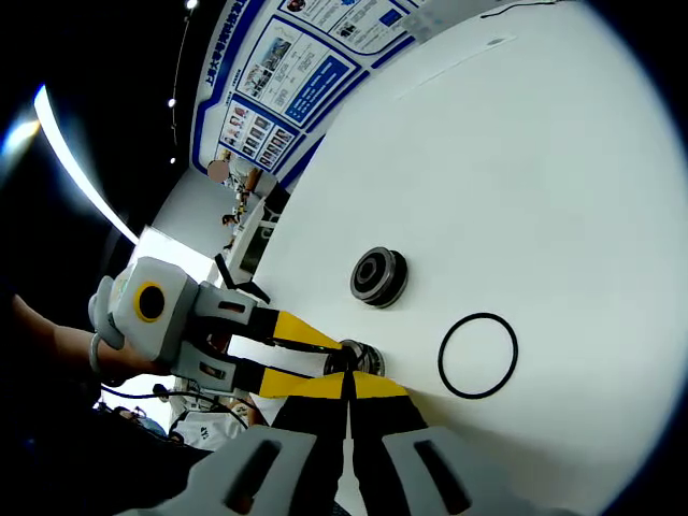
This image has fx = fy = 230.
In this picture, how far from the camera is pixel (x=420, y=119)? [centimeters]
It's about 25.0 cm away.

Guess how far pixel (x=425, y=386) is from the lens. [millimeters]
107 mm.

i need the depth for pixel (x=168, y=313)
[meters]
Estimated at 0.123 m.

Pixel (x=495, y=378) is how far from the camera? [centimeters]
Somewhere near 8.0 cm.

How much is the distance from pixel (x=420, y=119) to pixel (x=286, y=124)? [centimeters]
Straight line: 269.1 cm.

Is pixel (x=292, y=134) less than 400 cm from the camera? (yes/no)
Yes

